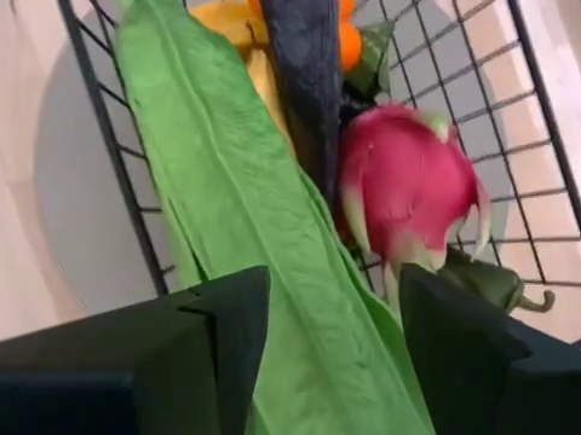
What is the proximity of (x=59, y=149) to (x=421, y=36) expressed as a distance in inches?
12.42

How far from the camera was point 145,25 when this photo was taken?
0.176 m

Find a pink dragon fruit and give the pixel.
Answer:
(404, 181)

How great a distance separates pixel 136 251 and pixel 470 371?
267 mm

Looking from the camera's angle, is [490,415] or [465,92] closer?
[490,415]

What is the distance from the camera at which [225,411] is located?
0.063 metres

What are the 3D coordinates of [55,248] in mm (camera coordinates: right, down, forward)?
(-166, 22, 273)

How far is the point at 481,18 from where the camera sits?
0.372 meters

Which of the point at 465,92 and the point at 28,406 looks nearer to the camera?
the point at 28,406

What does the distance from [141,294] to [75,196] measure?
8.4cm

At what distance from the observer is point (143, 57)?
0.175m

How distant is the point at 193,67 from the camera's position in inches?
6.99

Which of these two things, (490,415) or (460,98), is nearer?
(490,415)

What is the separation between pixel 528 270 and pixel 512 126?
0.446 feet

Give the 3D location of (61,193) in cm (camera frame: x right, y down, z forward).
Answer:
(-16.3, -1.7, 27.7)

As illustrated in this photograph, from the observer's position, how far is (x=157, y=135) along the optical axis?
0.175 m

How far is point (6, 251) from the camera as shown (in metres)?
0.267

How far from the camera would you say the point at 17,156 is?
272mm
